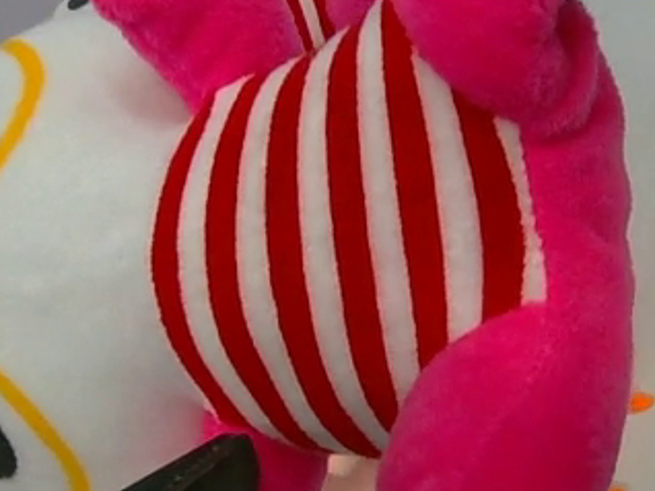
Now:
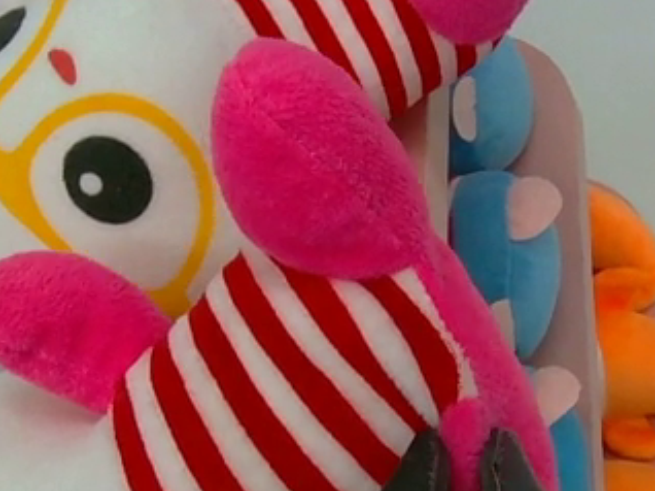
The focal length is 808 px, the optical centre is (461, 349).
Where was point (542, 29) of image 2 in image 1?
hidden
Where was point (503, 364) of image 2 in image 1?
moved
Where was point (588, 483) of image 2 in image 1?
hidden
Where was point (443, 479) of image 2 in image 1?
on the gripper
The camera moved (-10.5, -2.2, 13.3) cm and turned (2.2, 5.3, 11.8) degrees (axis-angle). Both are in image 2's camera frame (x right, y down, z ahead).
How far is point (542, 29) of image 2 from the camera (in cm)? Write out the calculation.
In image 1: hidden, so can't triangulate
Estimated depth ~ 74.4 cm
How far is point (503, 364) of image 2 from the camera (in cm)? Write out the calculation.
In image 1: it moved, so can't triangulate
Estimated depth ~ 14.6 cm
